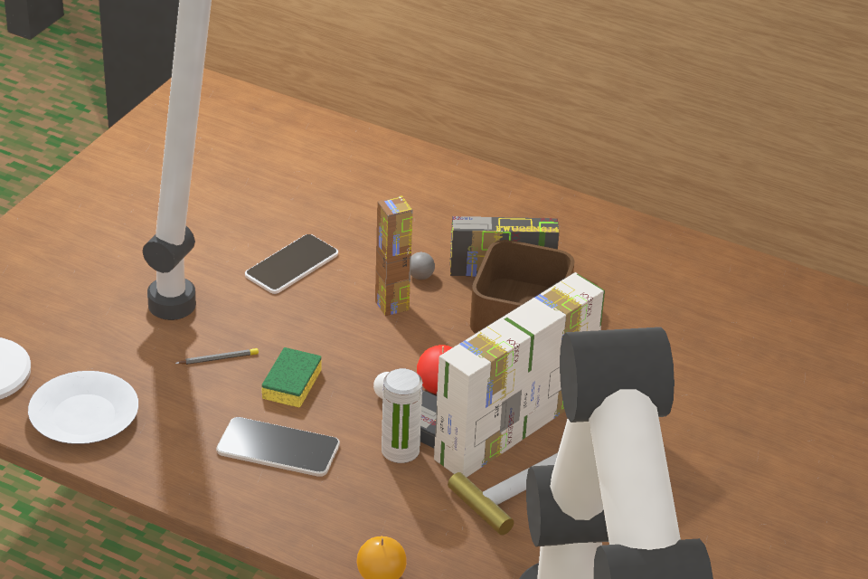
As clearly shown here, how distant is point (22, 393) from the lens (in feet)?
9.476

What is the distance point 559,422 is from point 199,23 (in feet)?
2.476

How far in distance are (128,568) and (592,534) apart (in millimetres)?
1460

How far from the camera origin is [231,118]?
11.364 ft

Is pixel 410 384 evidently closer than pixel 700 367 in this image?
Yes

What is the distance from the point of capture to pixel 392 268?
3004 mm

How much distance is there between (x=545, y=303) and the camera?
2791mm

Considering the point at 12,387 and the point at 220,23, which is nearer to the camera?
the point at 12,387

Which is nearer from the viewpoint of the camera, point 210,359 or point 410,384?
point 410,384

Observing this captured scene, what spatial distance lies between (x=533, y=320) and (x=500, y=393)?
0.357 feet

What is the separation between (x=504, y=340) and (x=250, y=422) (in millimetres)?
392

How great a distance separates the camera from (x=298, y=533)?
269.1 centimetres

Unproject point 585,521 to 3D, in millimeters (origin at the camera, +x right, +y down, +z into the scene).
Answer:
(182, 279, 2434)

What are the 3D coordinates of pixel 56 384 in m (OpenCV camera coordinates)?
(-0.538, 0.136, 2.883)

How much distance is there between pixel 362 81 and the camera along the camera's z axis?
3.425 meters

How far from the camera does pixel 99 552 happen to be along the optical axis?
3.712m

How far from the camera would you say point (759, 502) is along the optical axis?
276.9cm

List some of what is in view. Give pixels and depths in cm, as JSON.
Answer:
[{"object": "ball", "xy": [421, 266], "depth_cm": 310.1}]
